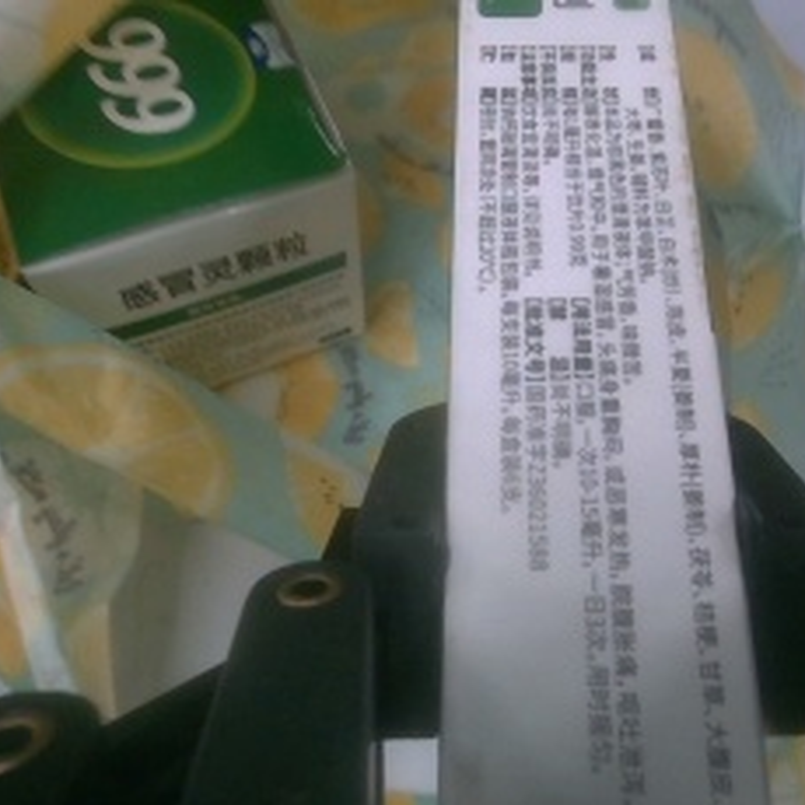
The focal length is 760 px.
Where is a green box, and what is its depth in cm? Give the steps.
Position in the image: (176, 173)
Opposite edges: (18, 254), (335, 132)
Size in pixels = √((335 - 18)² + (254 - 132)²) = 340 px
Physical size ≈ 7.4 cm
Depth = focal length × physical size / size in pixels = 760 × 7.4 / 340 = 16.5 cm
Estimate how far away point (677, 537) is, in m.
0.066
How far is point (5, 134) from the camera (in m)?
0.169
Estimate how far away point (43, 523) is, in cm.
16.1
